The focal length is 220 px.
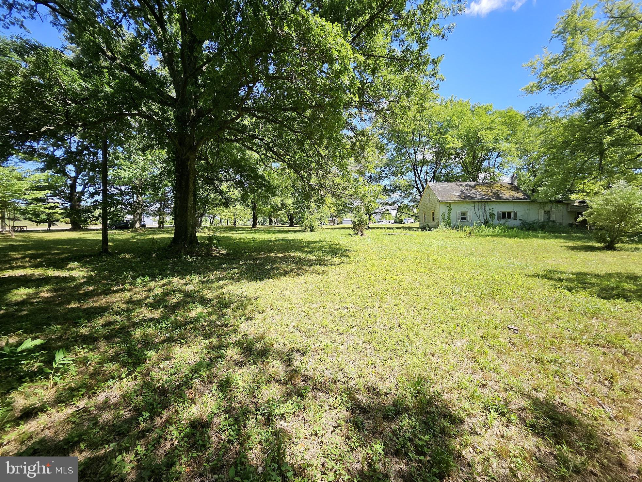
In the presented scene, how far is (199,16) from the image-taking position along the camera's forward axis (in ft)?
17.1

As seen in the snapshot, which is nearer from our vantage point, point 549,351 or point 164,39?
point 549,351

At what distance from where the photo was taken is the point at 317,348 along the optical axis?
3.22m

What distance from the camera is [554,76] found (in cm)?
1636

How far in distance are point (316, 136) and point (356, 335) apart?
22.1 feet

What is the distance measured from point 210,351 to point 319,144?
7.16 metres

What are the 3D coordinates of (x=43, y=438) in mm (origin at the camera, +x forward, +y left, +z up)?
(1768, 2253, -1600)

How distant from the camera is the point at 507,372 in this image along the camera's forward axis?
2738 millimetres

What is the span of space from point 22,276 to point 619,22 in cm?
2171

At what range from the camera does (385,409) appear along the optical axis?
7.42 ft

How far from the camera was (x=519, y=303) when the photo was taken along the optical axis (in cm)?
460

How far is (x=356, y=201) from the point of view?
1180cm

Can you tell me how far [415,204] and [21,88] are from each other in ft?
120

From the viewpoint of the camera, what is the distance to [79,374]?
2.51 metres

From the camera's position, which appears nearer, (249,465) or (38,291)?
(249,465)

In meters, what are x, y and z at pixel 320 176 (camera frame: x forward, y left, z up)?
(10.09, 0.02, 3.01)

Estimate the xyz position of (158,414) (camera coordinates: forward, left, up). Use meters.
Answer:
(2.09, 1.57, -1.67)

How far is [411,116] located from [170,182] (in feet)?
38.8

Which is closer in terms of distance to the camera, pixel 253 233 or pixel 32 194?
pixel 32 194

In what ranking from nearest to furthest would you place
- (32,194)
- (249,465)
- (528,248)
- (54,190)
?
1. (249,465)
2. (528,248)
3. (32,194)
4. (54,190)

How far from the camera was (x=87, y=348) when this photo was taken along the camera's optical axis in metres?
2.97

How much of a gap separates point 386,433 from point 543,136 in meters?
30.1

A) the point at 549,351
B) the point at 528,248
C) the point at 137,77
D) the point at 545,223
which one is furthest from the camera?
the point at 545,223
